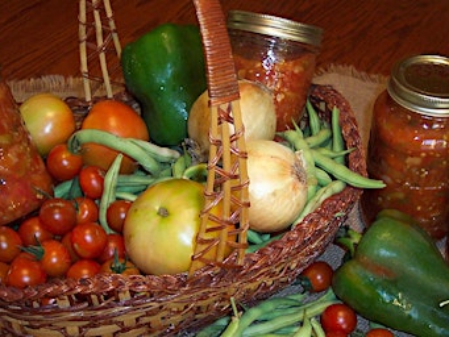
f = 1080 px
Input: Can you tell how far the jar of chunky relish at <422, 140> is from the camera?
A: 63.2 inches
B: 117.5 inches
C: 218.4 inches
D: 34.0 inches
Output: D: 34.0 inches
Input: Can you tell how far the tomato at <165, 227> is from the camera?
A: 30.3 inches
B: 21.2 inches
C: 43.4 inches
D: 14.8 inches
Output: A: 30.3 inches
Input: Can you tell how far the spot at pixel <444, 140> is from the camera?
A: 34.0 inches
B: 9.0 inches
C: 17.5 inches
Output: A: 34.0 inches
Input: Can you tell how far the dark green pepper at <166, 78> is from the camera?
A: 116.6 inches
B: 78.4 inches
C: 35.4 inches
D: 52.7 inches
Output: C: 35.4 inches
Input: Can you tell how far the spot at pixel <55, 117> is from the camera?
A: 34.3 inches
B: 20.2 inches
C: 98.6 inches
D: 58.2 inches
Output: A: 34.3 inches
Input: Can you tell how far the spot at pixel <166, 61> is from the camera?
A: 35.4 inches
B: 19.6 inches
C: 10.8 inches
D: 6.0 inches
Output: A: 35.4 inches
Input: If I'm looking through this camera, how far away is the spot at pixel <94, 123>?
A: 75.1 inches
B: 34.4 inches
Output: B: 34.4 inches
